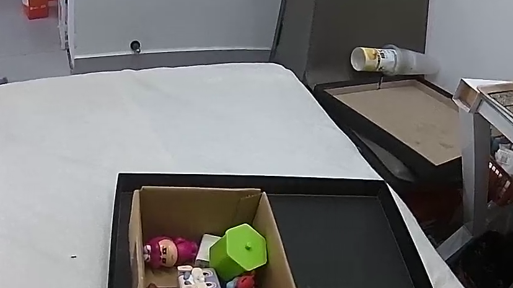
1. If a crop mistakenly cut the pink doll at pixel (166, 251) out of the photo, which half was removed, left or right?
left
2. After a pan to centre the black tray at pixel (349, 248) that stops halfway, on which side of centre does the black tray at pixel (349, 248) remain, left or right?
right
3. Sorting detections by x descending, would the black tray at pixel (349, 248) come before or after an object sitting exactly at the image centre?
before
